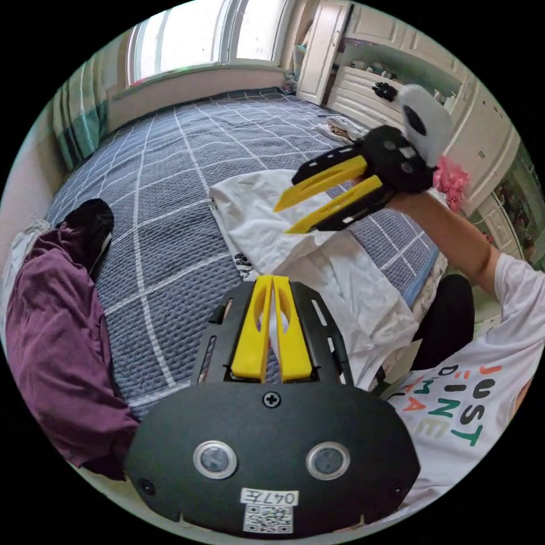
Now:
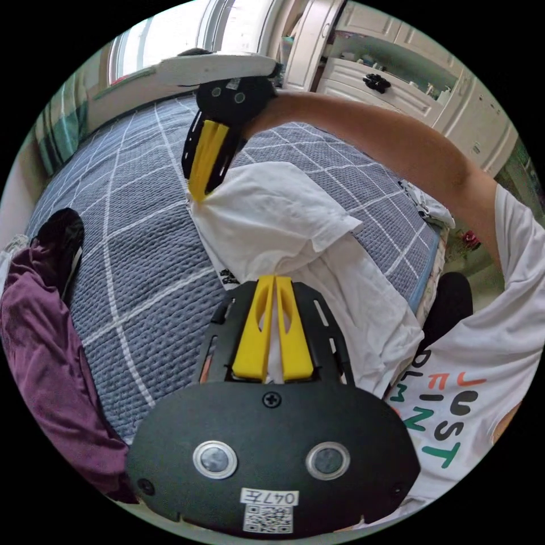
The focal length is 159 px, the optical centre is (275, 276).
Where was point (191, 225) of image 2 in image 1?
[211, 220]
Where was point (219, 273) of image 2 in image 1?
[234, 257]
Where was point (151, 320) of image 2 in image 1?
[173, 291]
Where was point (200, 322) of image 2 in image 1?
[215, 294]
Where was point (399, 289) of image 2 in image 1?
[395, 283]
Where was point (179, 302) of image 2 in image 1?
[199, 278]
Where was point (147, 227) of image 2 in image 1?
[174, 219]
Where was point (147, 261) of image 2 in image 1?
[174, 246]
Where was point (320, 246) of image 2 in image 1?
[320, 240]
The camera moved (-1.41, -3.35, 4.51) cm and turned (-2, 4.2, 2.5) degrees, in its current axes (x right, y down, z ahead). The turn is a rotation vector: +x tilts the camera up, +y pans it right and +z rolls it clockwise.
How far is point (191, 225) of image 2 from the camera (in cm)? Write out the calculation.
Match in image 1: (211, 220)
Lens distortion: too large to triangulate
Estimated depth ≈ 23.7 cm
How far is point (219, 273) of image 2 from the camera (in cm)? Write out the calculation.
Match in image 1: (234, 257)
Lens distortion: small
Corrected for the turn = (234, 257) rotated by (2, -4.2, -2.5) degrees = (220, 253)
Parallax in y = 253 − 273 = -20 px
Pixels from centre = 253 − 276 = -23 px
Depth = (focal length × move down − pixels from centre × move ahead) ÷ parallax = (159 × (-3.35) − (-23) × 4.51) ÷ (-20) = (-532.65 − (-103.73)) ÷ (-20) = -428.92 ÷ (-20) = 21.4 cm
